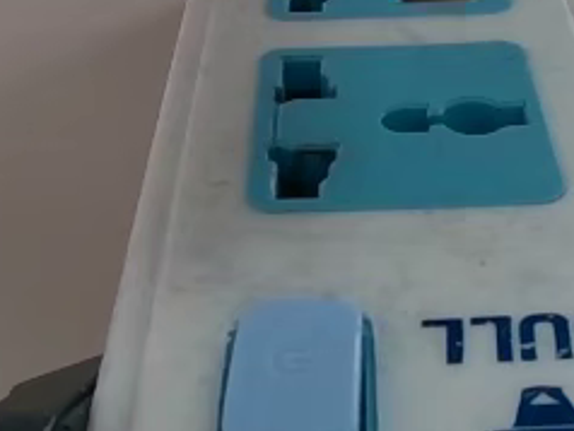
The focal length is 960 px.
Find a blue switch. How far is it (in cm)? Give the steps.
Location: (293, 412)
Edge pixels: (225, 396), (362, 396)
Apparent size = 362 - 225 = 137 px
Real size ~ 1.1 cm
Depth = focal length * real size / apparent size = 960 * 1.1 / 137 = 7.7 cm
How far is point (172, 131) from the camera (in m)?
0.108
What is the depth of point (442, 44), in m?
0.116
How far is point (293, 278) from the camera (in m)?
0.088
